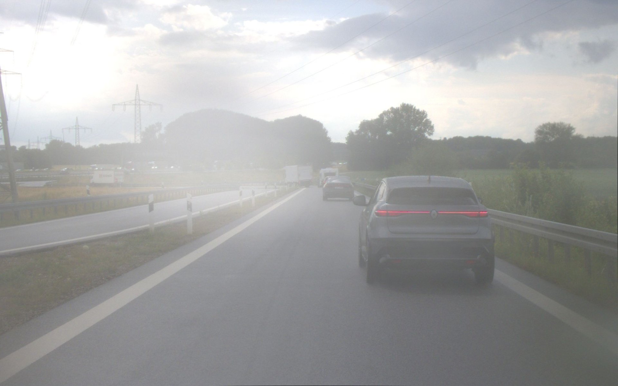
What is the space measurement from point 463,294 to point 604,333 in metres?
3.24

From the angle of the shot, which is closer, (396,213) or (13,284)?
(396,213)

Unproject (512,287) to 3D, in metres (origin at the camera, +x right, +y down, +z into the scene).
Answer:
(2.64, 1.26, 14.15)

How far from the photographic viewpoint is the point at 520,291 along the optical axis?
14346mm

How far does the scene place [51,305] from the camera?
513 inches

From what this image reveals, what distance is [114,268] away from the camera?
17631 mm

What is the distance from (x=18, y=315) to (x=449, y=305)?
5315 millimetres

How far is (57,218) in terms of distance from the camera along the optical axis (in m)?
44.7

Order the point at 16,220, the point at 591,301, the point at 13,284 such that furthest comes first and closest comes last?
1. the point at 16,220
2. the point at 13,284
3. the point at 591,301

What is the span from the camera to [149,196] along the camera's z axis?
1135 inches

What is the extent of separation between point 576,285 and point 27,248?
1232cm

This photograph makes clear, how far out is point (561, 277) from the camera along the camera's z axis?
51.9 ft

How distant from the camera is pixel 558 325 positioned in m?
11.3

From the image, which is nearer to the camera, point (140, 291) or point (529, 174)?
point (140, 291)

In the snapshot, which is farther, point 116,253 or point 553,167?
point 553,167

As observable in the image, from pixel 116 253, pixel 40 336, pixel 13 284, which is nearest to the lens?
pixel 40 336

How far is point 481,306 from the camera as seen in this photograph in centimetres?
1400

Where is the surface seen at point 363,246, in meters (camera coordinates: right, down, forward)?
(0.72, 0.74, 14.12)

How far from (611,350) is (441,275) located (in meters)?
4.37

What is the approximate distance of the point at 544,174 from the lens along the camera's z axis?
35129 mm

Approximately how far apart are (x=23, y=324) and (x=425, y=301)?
508 centimetres

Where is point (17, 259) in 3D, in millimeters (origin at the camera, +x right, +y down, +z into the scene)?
(-5309, 1277, 20259)

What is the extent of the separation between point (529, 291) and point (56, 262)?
8.60m
